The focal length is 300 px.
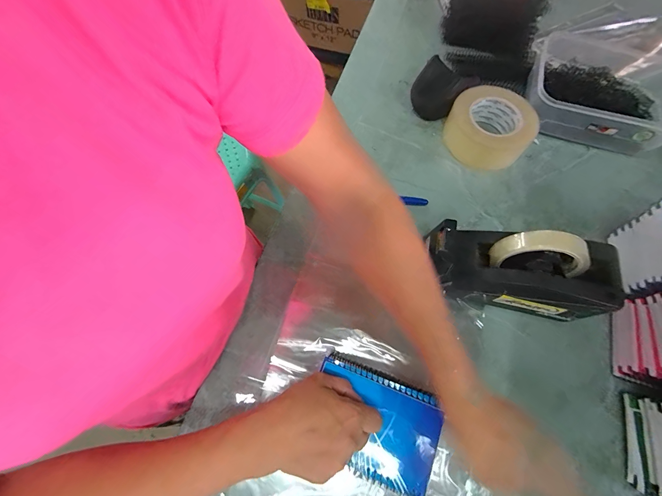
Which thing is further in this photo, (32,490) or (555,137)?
(555,137)

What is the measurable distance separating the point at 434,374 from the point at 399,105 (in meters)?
0.464

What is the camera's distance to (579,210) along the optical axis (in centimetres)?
47.0

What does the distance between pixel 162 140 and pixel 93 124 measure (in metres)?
0.028

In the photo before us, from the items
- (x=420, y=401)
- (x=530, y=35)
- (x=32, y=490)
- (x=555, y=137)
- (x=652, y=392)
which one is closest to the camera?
(x=32, y=490)

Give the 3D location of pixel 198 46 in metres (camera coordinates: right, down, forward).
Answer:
(-0.063, -0.095, 0.143)

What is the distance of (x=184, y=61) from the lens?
0.143m

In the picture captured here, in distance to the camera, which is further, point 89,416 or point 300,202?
point 300,202

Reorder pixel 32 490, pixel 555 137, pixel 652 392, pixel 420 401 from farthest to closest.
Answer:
pixel 555 137
pixel 652 392
pixel 420 401
pixel 32 490

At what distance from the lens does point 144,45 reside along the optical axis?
0.131 metres

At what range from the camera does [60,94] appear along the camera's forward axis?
12.3cm

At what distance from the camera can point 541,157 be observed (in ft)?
1.672

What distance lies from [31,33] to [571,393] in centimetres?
55.1

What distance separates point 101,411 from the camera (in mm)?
215

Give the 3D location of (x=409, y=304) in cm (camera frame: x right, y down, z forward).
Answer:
(6.8, 4.9, 26.5)

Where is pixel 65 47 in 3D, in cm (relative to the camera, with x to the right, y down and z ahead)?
(-10.4, -7.9, 11.8)

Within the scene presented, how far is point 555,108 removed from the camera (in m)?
0.462

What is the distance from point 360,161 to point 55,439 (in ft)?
0.905

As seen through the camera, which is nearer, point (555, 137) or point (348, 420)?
point (348, 420)

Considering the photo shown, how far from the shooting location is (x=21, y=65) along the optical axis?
11.3cm

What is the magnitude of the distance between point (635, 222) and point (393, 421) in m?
0.418

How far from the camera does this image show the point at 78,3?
11.6 cm

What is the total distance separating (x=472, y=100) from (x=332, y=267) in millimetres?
346
